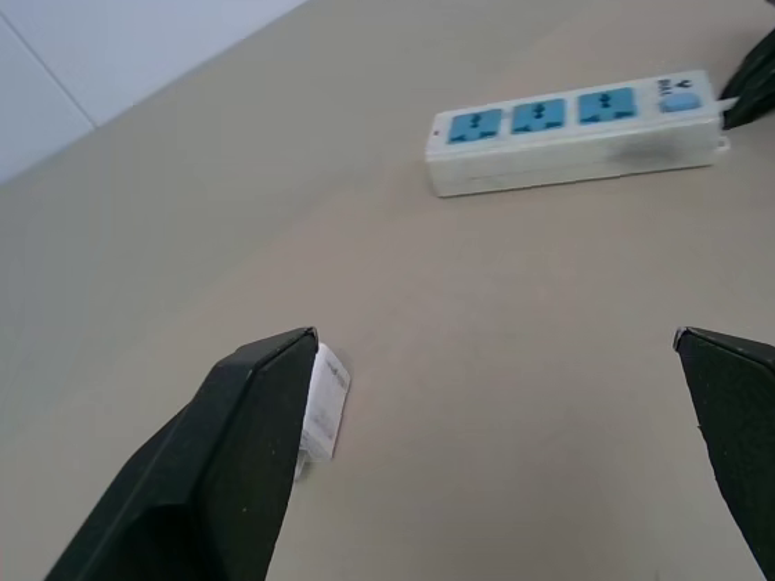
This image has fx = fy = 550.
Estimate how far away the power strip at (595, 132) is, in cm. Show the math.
Real size ≈ 16.4 cm
Endpoints: (427, 157), (720, 115)
Apparent size = √((720 − 427)² + (157 − 115)²) = 296 px
Distance = focal length × real size / apparent size = 550 × 16.4 / 296 = 30.5 cm
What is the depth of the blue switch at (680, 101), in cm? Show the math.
Real size ≈ 2.2 cm
Endpoints: (659, 104), (700, 100)
Apparent size = √((700 − 659)² + (104 − 100)²) = 41 px
Distance = focal length × real size / apparent size = 550 × 2.2 / 41 = 29.5 cm
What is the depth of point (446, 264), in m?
0.32
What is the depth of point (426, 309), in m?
0.30
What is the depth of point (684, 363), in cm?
10.1
